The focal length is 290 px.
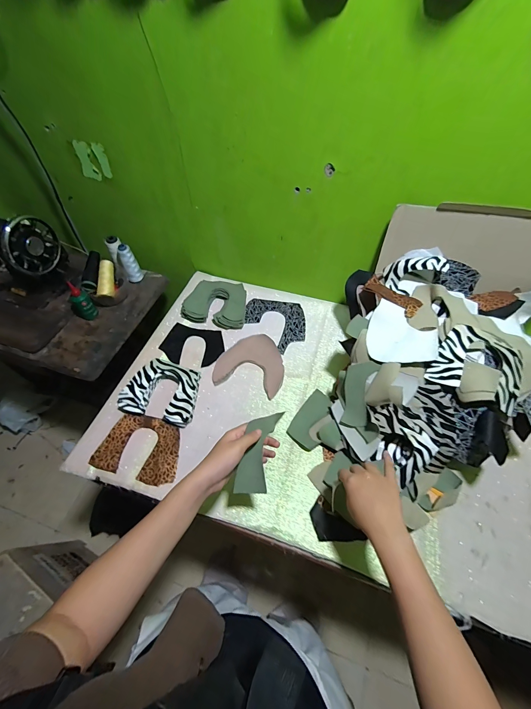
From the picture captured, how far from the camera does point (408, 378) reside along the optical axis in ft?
1.665

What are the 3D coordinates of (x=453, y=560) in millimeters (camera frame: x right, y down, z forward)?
(316, 345, 491)

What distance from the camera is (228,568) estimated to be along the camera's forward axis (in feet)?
3.489

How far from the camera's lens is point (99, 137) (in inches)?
26.32

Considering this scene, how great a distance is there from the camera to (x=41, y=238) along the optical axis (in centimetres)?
73.6

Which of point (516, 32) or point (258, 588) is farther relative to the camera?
point (258, 588)

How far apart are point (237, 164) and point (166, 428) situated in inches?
22.65

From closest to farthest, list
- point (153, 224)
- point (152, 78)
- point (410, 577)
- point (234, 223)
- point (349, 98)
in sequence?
point (410, 577) < point (349, 98) < point (152, 78) < point (234, 223) < point (153, 224)

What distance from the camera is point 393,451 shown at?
21.44 inches

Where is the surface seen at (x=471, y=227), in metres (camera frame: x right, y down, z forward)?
(0.397, -0.244, 0.563)

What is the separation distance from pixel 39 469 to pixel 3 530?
0.230 meters

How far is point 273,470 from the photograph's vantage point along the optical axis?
578 millimetres

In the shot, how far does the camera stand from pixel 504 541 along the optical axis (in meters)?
0.504

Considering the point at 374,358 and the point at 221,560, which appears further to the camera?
the point at 221,560

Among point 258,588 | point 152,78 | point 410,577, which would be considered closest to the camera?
point 410,577

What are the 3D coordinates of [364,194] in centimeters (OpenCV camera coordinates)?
(20.0, -32.2, 59.0)

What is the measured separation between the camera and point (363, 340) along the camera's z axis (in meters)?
0.556

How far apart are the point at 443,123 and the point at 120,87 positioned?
0.601 meters

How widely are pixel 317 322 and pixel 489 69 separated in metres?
0.522

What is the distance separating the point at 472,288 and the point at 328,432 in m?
0.434

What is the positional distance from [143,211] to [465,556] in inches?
41.08

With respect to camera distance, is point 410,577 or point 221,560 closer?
point 410,577

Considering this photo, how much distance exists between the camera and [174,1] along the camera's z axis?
1.470 feet
